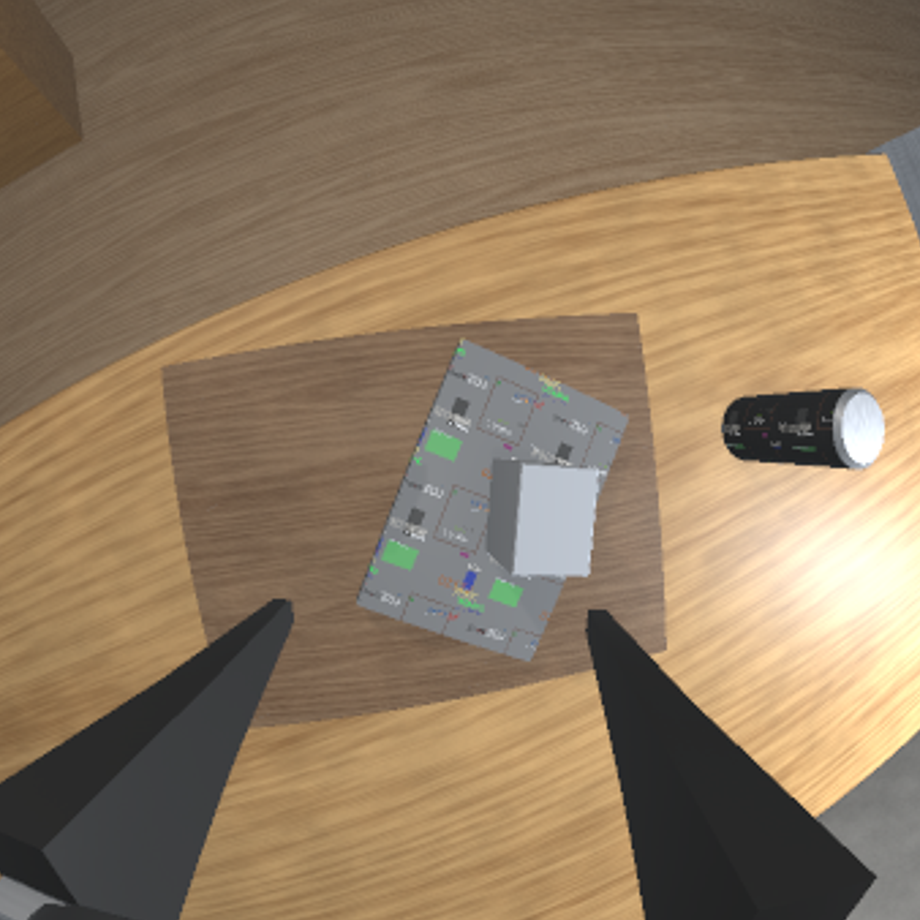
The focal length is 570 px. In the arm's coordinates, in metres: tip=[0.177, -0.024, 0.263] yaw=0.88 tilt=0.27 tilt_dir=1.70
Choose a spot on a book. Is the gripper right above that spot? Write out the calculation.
Book: at (453, 502)
Where the gripper would land: (392, 499)
Gap right in the picture ≈ 0.040 m
Gap up in the picture ≈ 0.000 m
Picture right, in the arm's axes = (cos(yaw), sin(yaw)) = (cos(0.88), sin(0.88)) = (0.637, 0.771)
Picture up, in the arm's axes = (-sin(yaw), cos(yaw)) = (-0.771, 0.637)
Move = gap right * picture right + gap up * picture up = 0.040 * (0.637, 0.771) + 0.000 * (-0.771, 0.637) = (0.025, 0.031) m
Target = tip + move = (0.177, -0.024) + (0.025, 0.031) = (0.202, 0.007) m
Distance to move = sqrt(0.025^2 + 0.031^2) = 0.040 m
Lined up (within 0.02 m)? 0.040 >= 0.02, so no
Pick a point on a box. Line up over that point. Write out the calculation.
Box: at (543, 518)
Where the gripper would land: (392, 499)
Gap right in the picture ≈ 0.078 m
Gap up in the picture ≈ 0.000 m
Picture right, in the arm's axes = (cos(yaw), sin(yaw)) = (cos(0.88), sin(0.88)) = (0.637, 0.771)
Picture up, in the arm's axes = (-sin(yaw), cos(yaw)) = (-0.771, 0.637)
Move = gap right * picture right + gap up * picture up = 0.078 * (0.637, 0.771) + 0.000 * (-0.771, 0.637) = (0.050, 0.060) m
Target = tip + move = (0.177, -0.024) + (0.050, 0.060) = (0.227, 0.036) m
Distance to move = sqrt(0.050^2 + 0.060^2) = 0.078 m
Lined up before the move (within 0.02 m)? 0.078 >= 0.02, so no
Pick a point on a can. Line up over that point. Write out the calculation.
Can: at (807, 428)
Where the gripper would land: (392, 499)
Gap right in the picture ≈ 0.256 m
Gap up in the picture ≈ 0.060 m
Picture right, in the arm's axes = (cos(yaw), sin(yaw)) = (cos(0.88), sin(0.88)) = (0.637, 0.771)
Picture up, in the arm's axes = (-sin(yaw), cos(yaw)) = (-0.771, 0.637)
Move = gap right * picture right + gap up * picture up = 0.256 * (0.637, 0.771) + 0.060 * (-0.771, 0.637) = (0.117, 0.236) m
Target = tip + move = (0.177, -0.024) + (0.117, 0.236) = (0.294, 0.212) m
Distance to move = sqrt(0.117^2 + 0.236^2) = 0.263 m
Lined up before the move (within 0.02 m)? 0.263 >= 0.02, so no
